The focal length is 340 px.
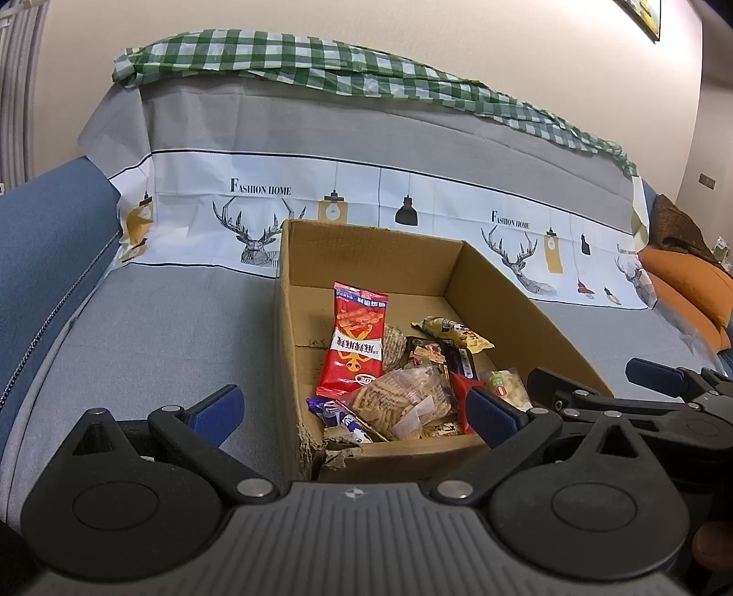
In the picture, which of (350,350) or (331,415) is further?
(350,350)

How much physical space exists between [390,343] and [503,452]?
31.2 cm

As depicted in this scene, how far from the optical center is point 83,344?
12.65 inches

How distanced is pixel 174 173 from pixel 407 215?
0.503 metres

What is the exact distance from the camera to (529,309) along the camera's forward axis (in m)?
0.372

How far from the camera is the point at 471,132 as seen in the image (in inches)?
28.26

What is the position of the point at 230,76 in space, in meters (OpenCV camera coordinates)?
(-0.254, -0.461, 0.533)

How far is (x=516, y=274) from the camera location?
2.530 ft

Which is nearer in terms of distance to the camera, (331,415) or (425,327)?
(331,415)

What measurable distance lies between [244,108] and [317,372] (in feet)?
1.791

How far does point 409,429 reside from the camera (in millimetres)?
267

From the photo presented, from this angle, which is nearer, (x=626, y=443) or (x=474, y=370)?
(x=626, y=443)

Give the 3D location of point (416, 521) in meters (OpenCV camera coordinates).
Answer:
(0.011, 0.038, 0.051)

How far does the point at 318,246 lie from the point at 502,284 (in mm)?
255

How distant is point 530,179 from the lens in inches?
31.43

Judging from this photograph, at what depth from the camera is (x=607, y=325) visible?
0.677 meters

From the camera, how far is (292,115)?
1.991 ft
